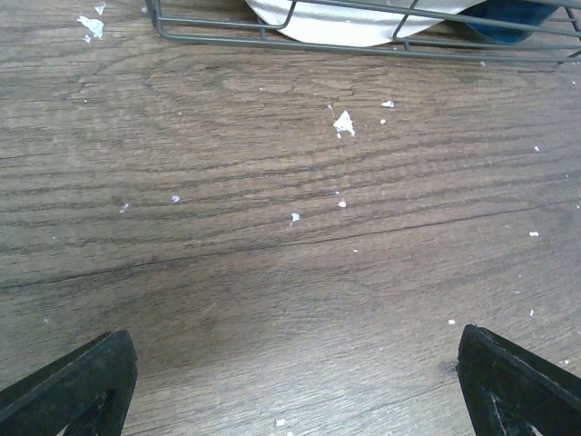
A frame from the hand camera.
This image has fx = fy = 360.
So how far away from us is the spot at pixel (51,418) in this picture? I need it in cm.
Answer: 6.4
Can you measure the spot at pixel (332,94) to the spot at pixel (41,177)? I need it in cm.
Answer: 18.1
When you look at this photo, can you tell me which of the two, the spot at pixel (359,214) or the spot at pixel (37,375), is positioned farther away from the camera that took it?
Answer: spot at pixel (359,214)
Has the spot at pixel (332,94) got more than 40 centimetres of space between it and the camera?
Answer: no
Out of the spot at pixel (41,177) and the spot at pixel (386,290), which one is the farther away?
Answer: spot at pixel (386,290)
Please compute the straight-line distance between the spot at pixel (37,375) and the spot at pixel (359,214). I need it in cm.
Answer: 18.6
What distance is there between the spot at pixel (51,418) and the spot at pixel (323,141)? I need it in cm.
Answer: 20.1
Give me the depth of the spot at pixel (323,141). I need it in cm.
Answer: 23.3
